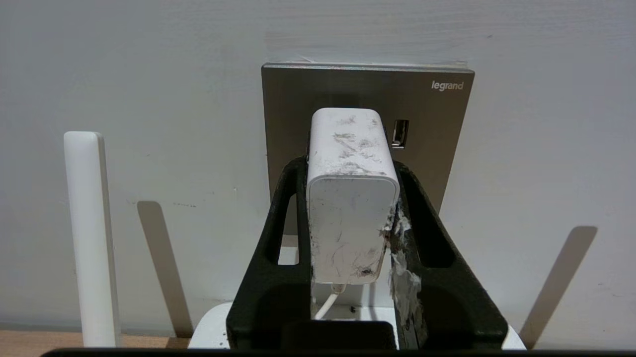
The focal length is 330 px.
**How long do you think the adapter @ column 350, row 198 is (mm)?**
About 68 mm

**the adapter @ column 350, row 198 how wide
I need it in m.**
About 0.028 m

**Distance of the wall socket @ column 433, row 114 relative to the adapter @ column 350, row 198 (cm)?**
About 7.2 cm

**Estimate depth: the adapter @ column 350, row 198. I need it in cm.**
About 10.1 cm

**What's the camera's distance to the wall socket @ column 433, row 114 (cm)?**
About 14.7 cm

